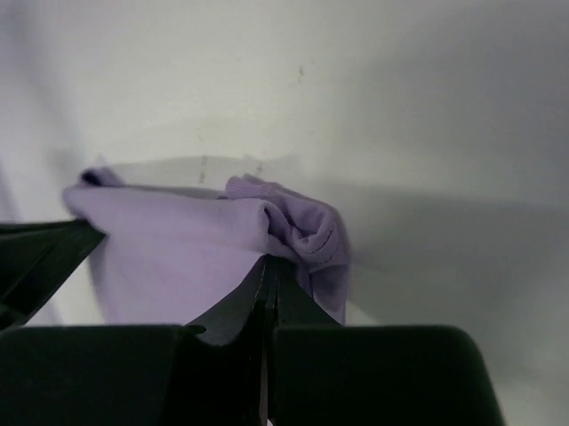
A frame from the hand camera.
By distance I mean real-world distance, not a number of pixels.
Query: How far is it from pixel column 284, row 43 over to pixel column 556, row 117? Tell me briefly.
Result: approx 84 millimeters
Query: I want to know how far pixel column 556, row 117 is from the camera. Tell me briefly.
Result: Around 77 millimeters.
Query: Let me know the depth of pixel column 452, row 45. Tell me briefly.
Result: The camera is 87 millimeters from pixel column 452, row 45.
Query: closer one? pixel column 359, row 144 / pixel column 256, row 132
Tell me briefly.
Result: Pixel column 359, row 144, by the look of it.
